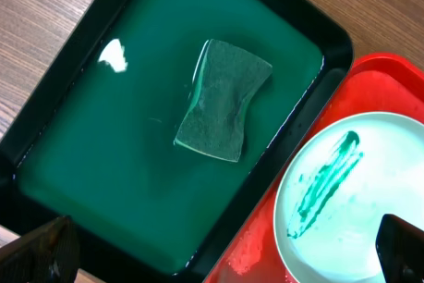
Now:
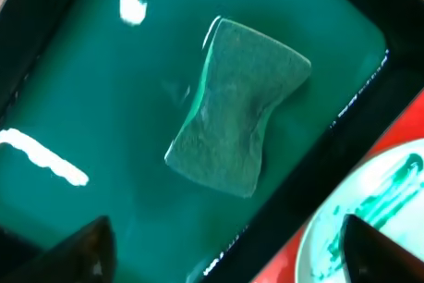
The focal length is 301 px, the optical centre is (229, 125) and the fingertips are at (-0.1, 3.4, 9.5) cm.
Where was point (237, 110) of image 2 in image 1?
[224, 98]
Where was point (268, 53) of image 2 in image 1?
[243, 58]
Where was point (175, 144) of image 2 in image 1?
[182, 125]
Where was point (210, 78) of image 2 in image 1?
[204, 78]
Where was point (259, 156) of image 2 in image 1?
[241, 132]
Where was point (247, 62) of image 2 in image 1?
[229, 65]
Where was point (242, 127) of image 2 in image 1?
[228, 110]
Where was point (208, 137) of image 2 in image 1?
[205, 119]
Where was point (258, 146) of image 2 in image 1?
[240, 125]
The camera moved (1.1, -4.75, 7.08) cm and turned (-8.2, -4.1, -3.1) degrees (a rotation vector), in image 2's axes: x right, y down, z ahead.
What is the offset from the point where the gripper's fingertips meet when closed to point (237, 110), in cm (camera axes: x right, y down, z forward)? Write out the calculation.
Same point in image 1: (224, 98)
Lens distortion: small
With the camera's turn undone = (224, 98) rotated by (8.2, 4.1, 3.1) degrees = (248, 54)
Parallax in y = 54 - 110 = -56 px
Pixels from centre = 54 - 125 = -71 px
Depth = (focal length * move down - pixels from centre * move ahead) / parallax = (301 * (-4.75) - (-71) * 7.08) / (-56) = (-1429.75 - (-502.68)) / (-56) = -927.07 / (-56) = 16.6 cm
Right of the camera = (x - centre x) * depth / focal length = (237 - 229) * 16.6 / 301 = 0.4 cm
Down from the camera = (y - centre y) * depth / focal length = (110 - 125) * 16.6 / 301 = -0.8 cm
Offset = (right, down, depth) - fingertips = (0.4, -0.8, 16.6) - (-0.1, 3.4, 9.5) = (0.5, -4.2, 7.1) cm
Between the fingers? no
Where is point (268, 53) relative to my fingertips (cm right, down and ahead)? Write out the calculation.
Same point in image 1: (243, 58)
Lens distortion: small
With the camera's turn undone = (243, 58) rotated by (8.2, 4.1, 3.1) degrees = (271, 12)
Parallax in y = 12 - 53 = -41 px
Pixels from centre = 12 - 125 = -113 px
Depth = (focal length * move down - pixels from centre * move ahead) / parallax = (301 * (-4.75) - (-113) * 7.08) / (-41) = (-1429.75 - (-800.04)) / (-41) = -629.71 / (-41) = 15.4 cm
Right of the camera = (x - centre x) * depth / focal length = (268 - 229) * 15.4 / 301 = 2.0 cm
Down from the camera = (y - centre y) * depth / focal length = (53 - 125) * 15.4 / 301 = -3.7 cm
Offset = (right, down, depth) - fingertips = (2.0, -3.7, 15.4) - (-0.1, 3.4, 9.5) = (2.1, -7.1, 5.9) cm
Between the fingers? no
